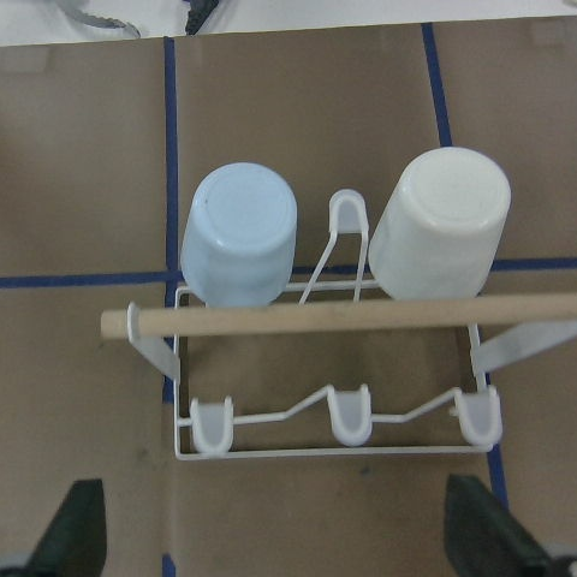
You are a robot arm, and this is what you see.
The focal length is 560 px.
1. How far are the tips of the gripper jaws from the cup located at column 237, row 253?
6 inches in a straight line.
